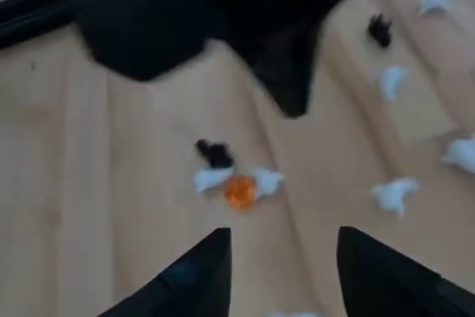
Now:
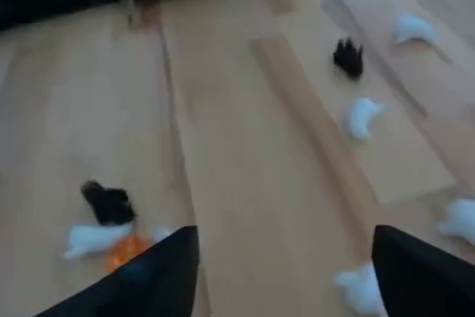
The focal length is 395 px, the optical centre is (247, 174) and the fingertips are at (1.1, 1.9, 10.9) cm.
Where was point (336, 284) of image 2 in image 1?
[371, 194]
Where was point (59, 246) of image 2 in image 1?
[188, 183]
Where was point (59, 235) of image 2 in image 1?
[186, 176]
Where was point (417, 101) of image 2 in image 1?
[432, 64]
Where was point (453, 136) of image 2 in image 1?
[457, 91]
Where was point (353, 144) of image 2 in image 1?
[383, 103]
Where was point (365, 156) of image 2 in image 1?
[392, 111]
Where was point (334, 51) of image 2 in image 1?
[368, 25]
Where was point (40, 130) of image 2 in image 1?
[149, 102]
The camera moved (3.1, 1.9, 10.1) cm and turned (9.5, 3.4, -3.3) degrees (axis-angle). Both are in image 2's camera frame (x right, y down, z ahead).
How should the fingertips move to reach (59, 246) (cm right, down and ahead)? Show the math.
Same point in image 1: (188, 183)
Lens distortion: small
Corrected for the turn = (188, 183) rotated by (-9.5, -3.4, 3.3) degrees = (160, 246)
Shift in x = 160 - 59 = 101 px
Pixels from centre = 160 - 247 = -87 px
Depth = (focal length × move right - pixels from centre × move ahead) / shift = (395 × 3.1 - (-87) × 10.1) / 101 = (1224.5 - (-878.7)) / 101 = 2103.2 / 101 = 20.8 cm
Right of the camera = (x - centre x) × depth / focal length = (59 - 247) × 20.8 / 395 = -9.9 cm
Down from the camera = (y - centre y) × depth / focal length = (246 - 174) × 20.8 / 395 = 3.8 cm
Offset = (right, down, depth) - fingertips = (-9.9, 3.8, 20.8) - (1.1, 1.9, 10.9) = (-11.0, 1.9, 9.9) cm
Between the fingers? no
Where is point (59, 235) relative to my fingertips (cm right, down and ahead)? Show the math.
Same point in image 1: (186, 176)
Lens distortion: small
Corrected for the turn = (186, 176) rotated by (-9.5, -3.4, 3.3) degrees = (159, 238)
Shift in x = 159 - 59 = 100 px
Pixels from centre = 159 - 247 = -88 px
Depth = (focal length × move right - pixels from centre × move ahead) / shift = (395 × 3.1 - (-88) × 10.1) / 100 = (1224.5 - (-888.8)) / 100 = 2113.3 / 100 = 21.1 cm
Right of the camera = (x - centre x) × depth / focal length = (59 - 247) × 21.1 / 395 = -10.0 cm
Down from the camera = (y - centre y) × depth / focal length = (235 - 174) × 21.1 / 395 = 3.3 cm
Offset = (right, down, depth) - fingertips = (-10.0, 3.3, 21.1) - (1.1, 1.9, 10.9) = (-11.1, 1.4, 10.2) cm
Between the fingers? no
